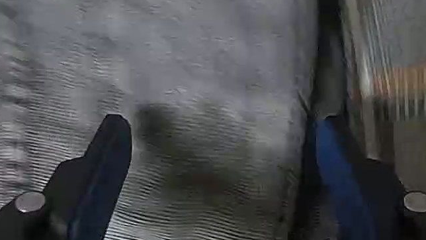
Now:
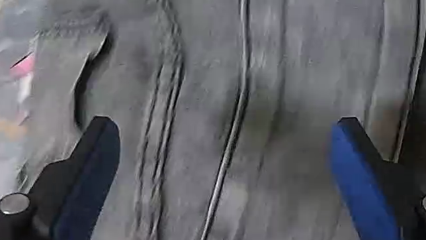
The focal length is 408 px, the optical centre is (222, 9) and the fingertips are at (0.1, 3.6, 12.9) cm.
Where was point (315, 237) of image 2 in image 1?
out of view
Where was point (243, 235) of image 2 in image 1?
out of view
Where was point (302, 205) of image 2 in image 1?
[189, 236]
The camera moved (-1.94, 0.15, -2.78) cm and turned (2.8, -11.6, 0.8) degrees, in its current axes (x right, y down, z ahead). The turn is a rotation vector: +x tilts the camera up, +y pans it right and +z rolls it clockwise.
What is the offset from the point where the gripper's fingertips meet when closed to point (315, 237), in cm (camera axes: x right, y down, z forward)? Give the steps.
Same point in image 1: out of view, so can't triangulate
Estimated depth ≈ 14.9 cm
Right of the camera ≈ 3.9 cm
Down from the camera ≈ 9.5 cm
From the fingertips = (right, down, depth) - fingertips = (3.9, 9.5, 14.9) - (0.1, 3.6, 12.9) = (3.8, 5.9, 2.0) cm
Would the fingertips close on that exact spot? no
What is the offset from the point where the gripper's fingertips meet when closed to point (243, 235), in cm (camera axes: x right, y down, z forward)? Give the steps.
Same point in image 1: out of view, so can't triangulate
Estimated depth ≈ 16.4 cm
Right of the camera ≈ 1.0 cm
Down from the camera ≈ 10.1 cm
From the fingertips = (right, down, depth) - fingertips = (1.0, 10.1, 16.4) - (0.1, 3.6, 12.9) = (0.9, 6.5, 3.5) cm
Would the fingertips close on that exact spot? no
